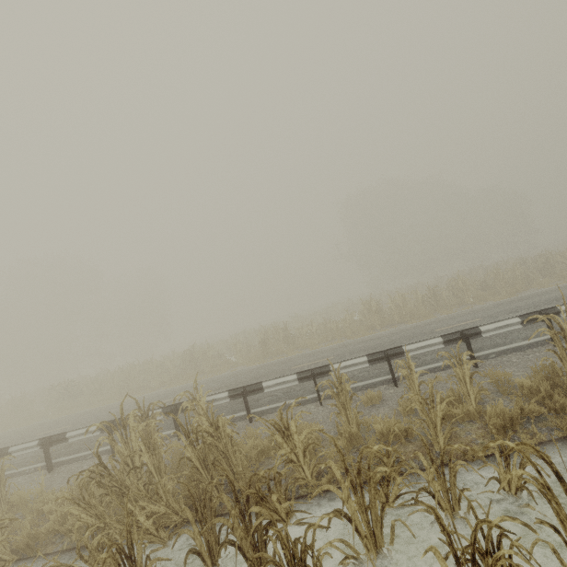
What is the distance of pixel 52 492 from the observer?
22.1ft

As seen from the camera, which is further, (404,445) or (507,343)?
(507,343)

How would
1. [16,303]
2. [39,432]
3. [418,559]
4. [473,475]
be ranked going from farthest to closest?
[16,303]
[39,432]
[473,475]
[418,559]

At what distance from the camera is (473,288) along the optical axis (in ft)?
59.7

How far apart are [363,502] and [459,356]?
3305 mm

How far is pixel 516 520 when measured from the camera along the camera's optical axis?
2217mm

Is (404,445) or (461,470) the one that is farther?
(404,445)

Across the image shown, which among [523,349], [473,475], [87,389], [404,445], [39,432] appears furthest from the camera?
[87,389]

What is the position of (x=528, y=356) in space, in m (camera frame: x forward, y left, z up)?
(7.22, -6.03, -1.80)

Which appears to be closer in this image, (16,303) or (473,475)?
(473,475)

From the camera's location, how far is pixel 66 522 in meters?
5.62

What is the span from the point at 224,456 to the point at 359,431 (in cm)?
252

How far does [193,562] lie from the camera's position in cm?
448

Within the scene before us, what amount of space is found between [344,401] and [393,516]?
1.83m

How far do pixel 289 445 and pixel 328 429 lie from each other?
7.36ft

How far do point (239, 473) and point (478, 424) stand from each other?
4.18 m

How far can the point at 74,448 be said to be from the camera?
9.59 meters

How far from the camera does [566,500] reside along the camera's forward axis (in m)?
3.92
